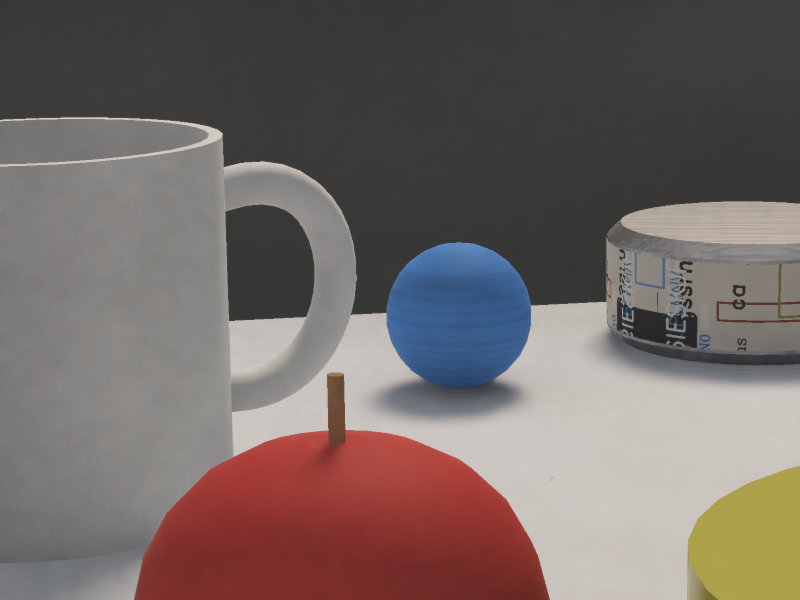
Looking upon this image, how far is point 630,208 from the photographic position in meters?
0.970

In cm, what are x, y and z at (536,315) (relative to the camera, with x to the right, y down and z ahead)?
(4.4, 0.5, 65.5)

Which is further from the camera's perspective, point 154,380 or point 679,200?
point 679,200

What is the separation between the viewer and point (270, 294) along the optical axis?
0.950m

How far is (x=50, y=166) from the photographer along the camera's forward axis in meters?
0.410

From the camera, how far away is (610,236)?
613mm

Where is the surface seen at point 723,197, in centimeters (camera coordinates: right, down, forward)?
(15.4, -4.9, 97.7)

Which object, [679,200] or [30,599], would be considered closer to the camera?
[30,599]

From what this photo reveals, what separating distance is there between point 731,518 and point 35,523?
0.594 feet

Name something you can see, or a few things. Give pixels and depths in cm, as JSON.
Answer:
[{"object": "mug", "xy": [133, 323], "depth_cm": 42.4}]

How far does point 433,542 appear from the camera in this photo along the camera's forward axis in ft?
0.926

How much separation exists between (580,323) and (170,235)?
9.42 inches

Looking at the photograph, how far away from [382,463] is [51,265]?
14.3 cm

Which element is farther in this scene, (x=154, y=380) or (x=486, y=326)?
(x=486, y=326)

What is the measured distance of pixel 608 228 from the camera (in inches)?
38.21

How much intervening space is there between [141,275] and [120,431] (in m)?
0.033

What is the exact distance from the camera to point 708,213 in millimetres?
630

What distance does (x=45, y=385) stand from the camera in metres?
0.419
